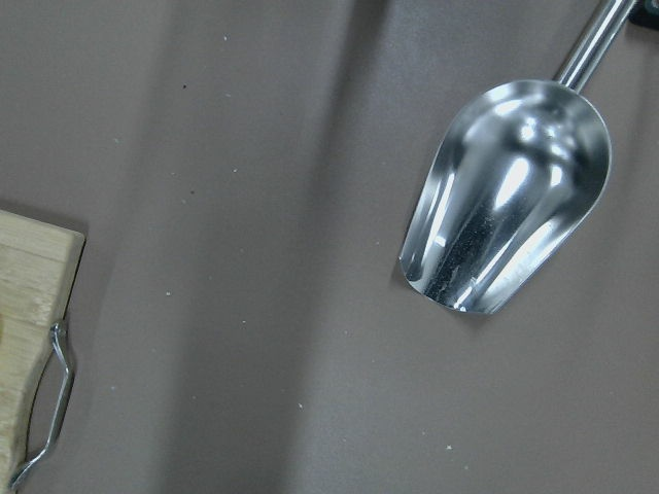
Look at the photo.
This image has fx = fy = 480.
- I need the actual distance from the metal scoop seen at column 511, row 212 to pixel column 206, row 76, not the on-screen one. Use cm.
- 22.2 cm
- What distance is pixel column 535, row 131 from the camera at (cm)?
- 28.9 cm
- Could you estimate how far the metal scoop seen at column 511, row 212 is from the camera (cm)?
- 29.6 cm
